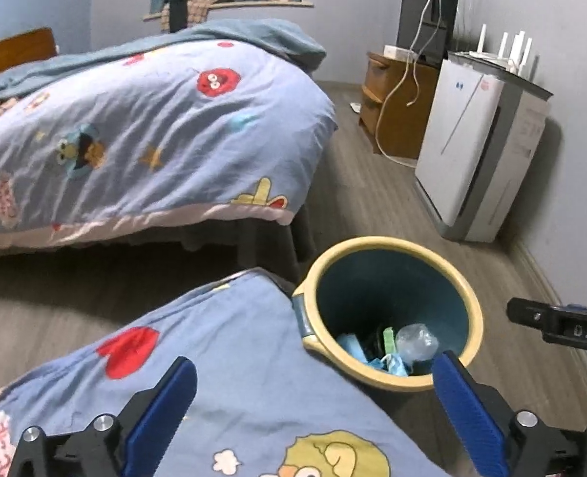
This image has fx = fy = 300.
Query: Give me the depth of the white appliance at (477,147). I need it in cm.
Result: 72.4 cm
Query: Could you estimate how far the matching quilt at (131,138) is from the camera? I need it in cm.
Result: 48.0 cm
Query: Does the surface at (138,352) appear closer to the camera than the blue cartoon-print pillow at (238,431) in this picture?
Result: no
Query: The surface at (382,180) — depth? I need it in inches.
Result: 48.0 in
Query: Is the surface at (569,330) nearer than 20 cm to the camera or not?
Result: yes
